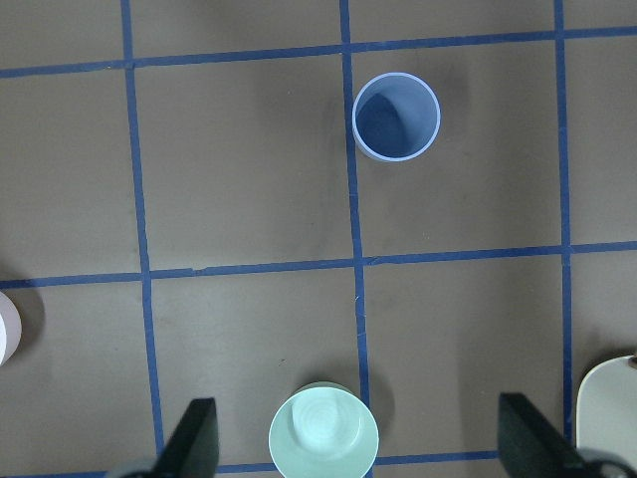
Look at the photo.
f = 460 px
Input: How should I move, left or right, to get my gripper in line with the outer cup near [396, 109]?
Options: right | left
Output: right
Input: Could you estimate how far the outer cup near [396, 109] is from the camera?
Options: 343 millimeters | 499 millimeters
Output: 499 millimeters
Input: What's the vertical misalignment between the gripper heading and the outer cup near [396, 109], seen in the wrist cam?
Options: up 159 millimeters | down 159 millimeters
Output: up 159 millimeters
